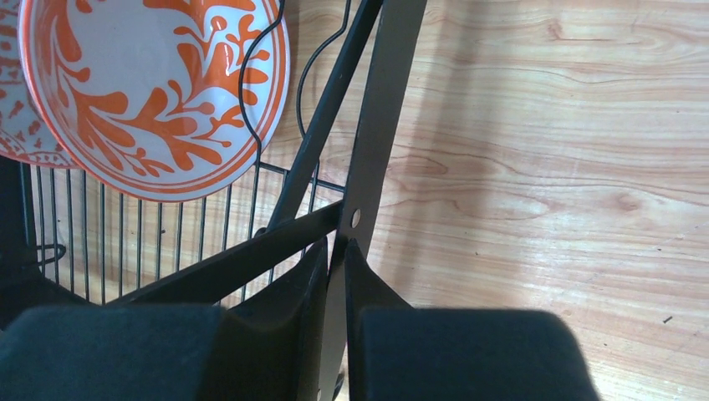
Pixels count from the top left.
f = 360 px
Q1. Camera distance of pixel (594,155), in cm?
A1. That's 16.1cm.

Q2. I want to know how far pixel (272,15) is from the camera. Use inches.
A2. That's 7.5in.

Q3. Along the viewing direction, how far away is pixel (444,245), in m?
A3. Looks like 0.194m.

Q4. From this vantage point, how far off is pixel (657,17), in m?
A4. I'd estimate 0.144m.

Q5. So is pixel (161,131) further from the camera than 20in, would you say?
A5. No.

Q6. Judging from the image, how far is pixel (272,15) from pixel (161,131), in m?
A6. About 0.085m.

